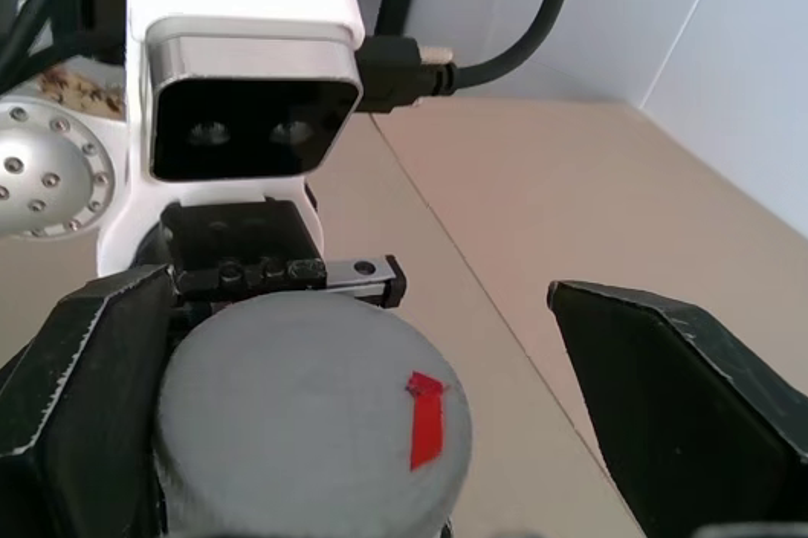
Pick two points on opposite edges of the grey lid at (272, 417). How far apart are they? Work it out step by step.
Real span ≈ 4.5 cm
Edge pixels: (160, 388), (467, 469)
Span in pixels = √((467 − 160)² + (469 − 388)²) = 318 px
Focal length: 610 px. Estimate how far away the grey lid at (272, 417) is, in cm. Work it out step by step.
Distance from the camera = focal length × real span ÷ span in pixels = 610 × 4.5 ÷ 318 = 8.6 cm
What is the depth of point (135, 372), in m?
0.079
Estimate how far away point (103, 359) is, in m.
0.069
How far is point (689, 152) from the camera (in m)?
0.761
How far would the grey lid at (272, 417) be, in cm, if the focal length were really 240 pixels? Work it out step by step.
Distance from the camera = focal length × real span ÷ span in pixels = 240 × 4.5 ÷ 318 = 3.4 cm
